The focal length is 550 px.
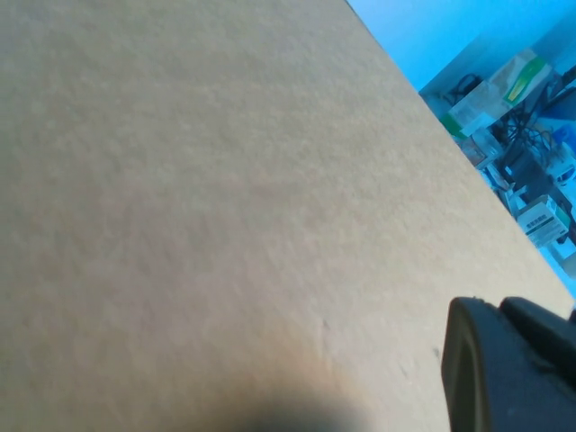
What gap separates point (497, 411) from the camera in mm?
77

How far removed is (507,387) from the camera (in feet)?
0.271

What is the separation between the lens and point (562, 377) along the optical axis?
8.7 centimetres

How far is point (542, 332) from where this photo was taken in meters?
0.099

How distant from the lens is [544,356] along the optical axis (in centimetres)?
9.3

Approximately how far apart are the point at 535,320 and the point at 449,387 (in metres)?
0.023

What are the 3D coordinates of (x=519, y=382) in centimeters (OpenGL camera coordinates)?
(3.5, -2.5, -8.4)

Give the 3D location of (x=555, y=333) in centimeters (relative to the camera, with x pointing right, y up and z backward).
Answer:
(4.7, -2.0, -9.8)

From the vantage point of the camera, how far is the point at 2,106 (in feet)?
0.564

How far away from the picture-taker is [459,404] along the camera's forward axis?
10.7 centimetres

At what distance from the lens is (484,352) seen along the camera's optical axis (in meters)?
0.093

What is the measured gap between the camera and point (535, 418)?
75 mm

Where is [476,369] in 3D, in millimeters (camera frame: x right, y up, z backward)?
(31, -25, -92)

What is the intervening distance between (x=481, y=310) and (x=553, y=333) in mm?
14
